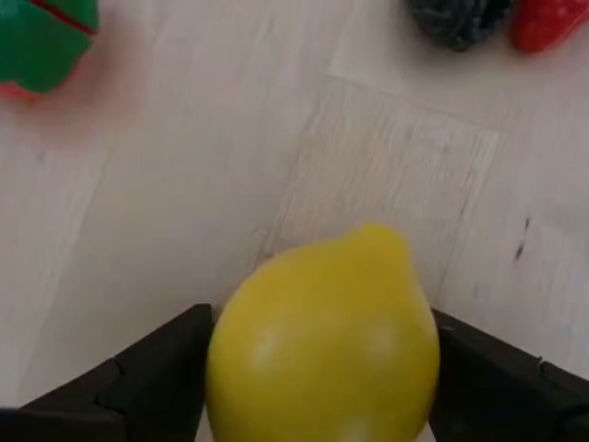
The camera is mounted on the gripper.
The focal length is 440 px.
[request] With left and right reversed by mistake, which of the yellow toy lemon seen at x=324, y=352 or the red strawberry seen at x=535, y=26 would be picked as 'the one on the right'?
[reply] The yellow toy lemon.
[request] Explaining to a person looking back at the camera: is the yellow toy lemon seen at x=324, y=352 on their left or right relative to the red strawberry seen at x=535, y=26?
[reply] Right.
